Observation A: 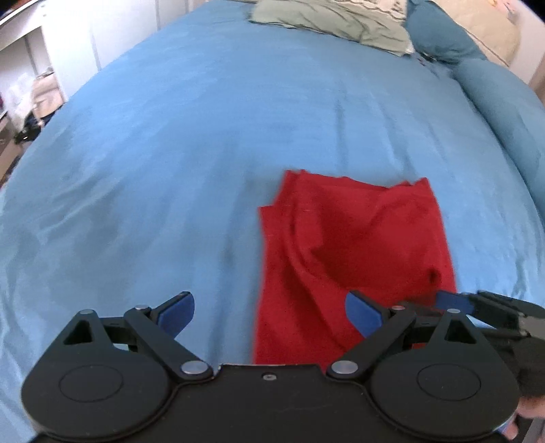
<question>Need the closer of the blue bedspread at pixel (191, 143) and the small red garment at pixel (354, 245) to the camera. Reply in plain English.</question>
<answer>Looks like the small red garment.</answer>
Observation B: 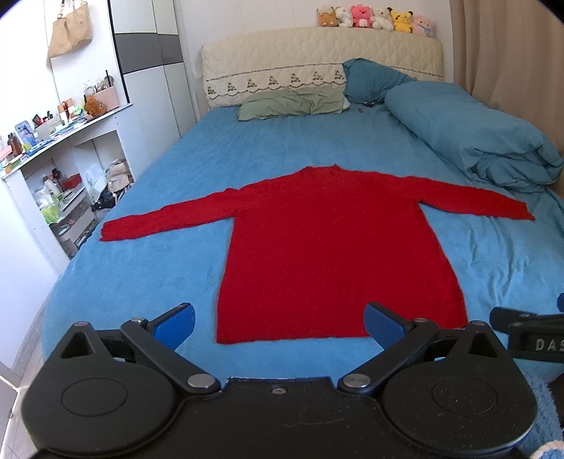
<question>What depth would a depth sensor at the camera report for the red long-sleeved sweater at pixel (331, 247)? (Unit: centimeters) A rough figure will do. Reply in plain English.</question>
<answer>Maybe 51 cm.</answer>
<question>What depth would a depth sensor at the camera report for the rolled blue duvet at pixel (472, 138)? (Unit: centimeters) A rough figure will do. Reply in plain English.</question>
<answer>Approximately 61 cm.</answer>
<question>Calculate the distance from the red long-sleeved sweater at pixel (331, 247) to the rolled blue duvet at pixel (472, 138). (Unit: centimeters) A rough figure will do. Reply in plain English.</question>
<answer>Somewhere around 61 cm.</answer>
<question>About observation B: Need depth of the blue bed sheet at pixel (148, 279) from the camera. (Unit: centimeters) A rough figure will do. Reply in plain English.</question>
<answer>Looks like 49 cm.</answer>
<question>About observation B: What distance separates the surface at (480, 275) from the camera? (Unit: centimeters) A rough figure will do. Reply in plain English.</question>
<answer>Roughly 40 cm from the viewpoint.</answer>
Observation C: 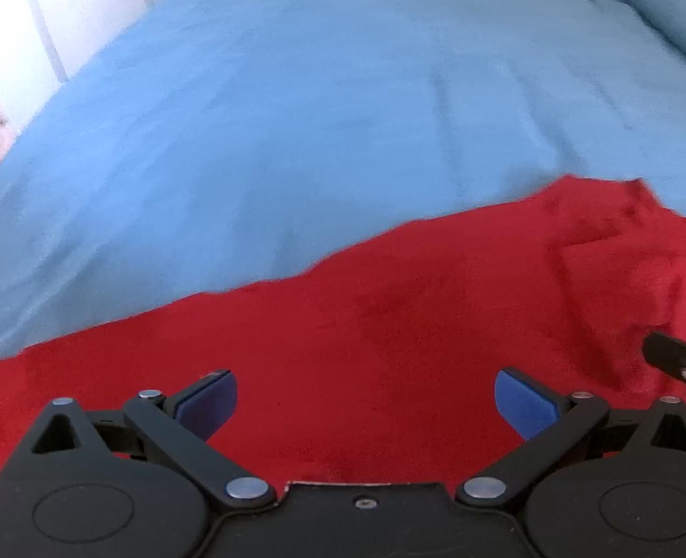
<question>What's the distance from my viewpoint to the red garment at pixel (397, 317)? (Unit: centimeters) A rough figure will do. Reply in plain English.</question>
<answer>Close to 24 cm.</answer>
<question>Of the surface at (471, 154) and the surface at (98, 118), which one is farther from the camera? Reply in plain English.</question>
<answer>The surface at (98, 118) lies farther out.</answer>
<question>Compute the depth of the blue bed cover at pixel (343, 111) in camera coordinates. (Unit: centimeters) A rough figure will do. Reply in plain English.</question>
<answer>38 cm, roughly.</answer>
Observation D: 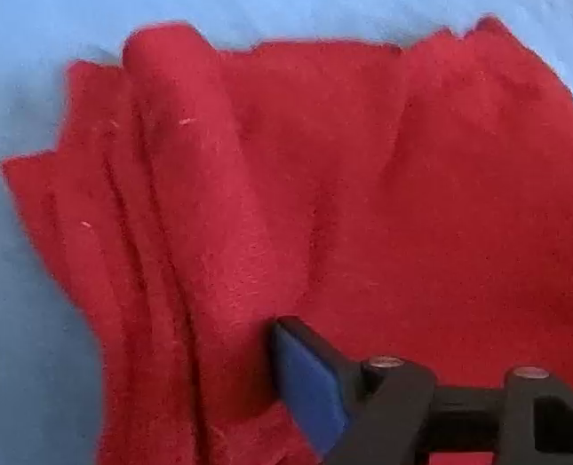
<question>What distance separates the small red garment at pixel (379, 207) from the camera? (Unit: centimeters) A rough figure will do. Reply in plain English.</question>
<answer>Approximately 21 cm.</answer>
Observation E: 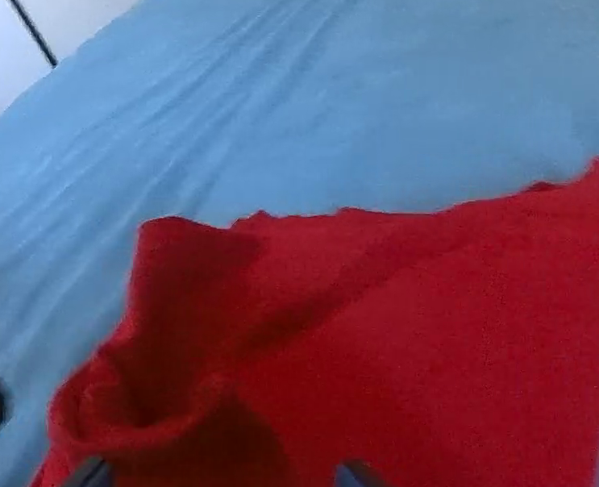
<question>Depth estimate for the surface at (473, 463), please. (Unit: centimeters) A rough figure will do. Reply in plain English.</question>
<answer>It's 17 cm away.</answer>
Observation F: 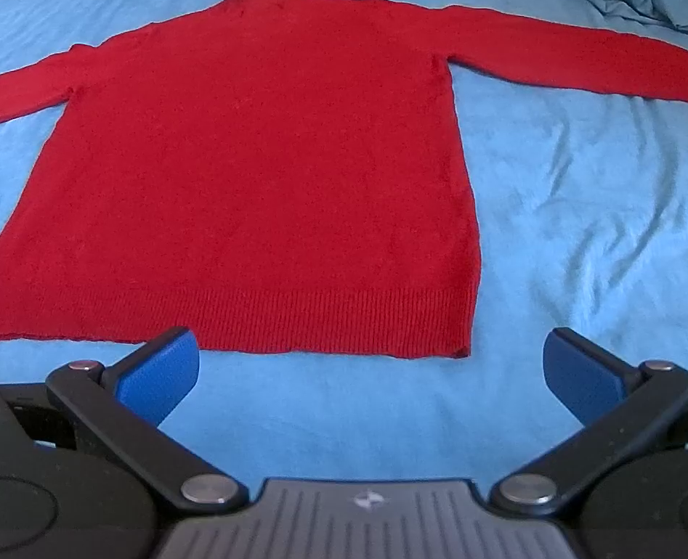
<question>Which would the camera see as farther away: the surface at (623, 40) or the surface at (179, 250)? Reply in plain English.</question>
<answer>The surface at (623, 40) is more distant.</answer>
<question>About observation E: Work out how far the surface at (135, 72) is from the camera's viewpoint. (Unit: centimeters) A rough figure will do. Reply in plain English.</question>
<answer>That's 64 cm.</answer>
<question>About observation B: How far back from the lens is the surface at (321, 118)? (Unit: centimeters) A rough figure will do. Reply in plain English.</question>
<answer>Maybe 127 cm.</answer>
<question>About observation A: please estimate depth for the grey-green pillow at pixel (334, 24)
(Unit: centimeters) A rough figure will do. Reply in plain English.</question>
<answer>I'd estimate 67 cm.</answer>
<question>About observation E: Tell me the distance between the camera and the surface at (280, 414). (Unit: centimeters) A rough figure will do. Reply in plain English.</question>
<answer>Approximately 20 cm.</answer>
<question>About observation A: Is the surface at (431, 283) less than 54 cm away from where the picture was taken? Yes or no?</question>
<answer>Yes.</answer>
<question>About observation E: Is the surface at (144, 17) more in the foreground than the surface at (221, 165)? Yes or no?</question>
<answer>No.</answer>
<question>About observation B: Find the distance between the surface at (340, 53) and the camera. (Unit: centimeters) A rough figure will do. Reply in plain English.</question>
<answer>About 141 cm.</answer>
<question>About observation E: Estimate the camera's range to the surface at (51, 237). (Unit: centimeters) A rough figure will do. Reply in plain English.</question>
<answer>About 42 cm.</answer>
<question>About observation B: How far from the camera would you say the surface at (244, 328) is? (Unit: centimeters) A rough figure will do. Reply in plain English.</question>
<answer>39 cm from the camera.</answer>
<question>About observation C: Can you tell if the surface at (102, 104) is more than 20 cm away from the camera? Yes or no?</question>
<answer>Yes.</answer>
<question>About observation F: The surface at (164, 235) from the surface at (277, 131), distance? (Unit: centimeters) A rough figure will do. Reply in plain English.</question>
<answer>~16 cm</answer>
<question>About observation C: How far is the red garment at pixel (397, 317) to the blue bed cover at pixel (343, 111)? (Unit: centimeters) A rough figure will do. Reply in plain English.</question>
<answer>Around 23 cm.</answer>
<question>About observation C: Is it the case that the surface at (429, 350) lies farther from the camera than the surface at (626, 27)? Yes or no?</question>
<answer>No.</answer>
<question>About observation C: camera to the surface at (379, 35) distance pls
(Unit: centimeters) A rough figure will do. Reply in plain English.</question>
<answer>The depth is 49 cm.</answer>
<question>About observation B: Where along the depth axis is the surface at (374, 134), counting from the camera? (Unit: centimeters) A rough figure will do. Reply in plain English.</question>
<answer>The camera is 101 cm from the surface at (374, 134).</answer>
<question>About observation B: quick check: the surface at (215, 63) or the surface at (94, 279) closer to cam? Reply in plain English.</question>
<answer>I'd say the surface at (94, 279).</answer>
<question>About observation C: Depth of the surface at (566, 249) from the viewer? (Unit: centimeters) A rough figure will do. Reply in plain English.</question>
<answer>About 26 cm from the camera.</answer>
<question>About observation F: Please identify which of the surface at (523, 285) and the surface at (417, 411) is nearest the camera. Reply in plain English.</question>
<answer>The surface at (417, 411) is in front.</answer>
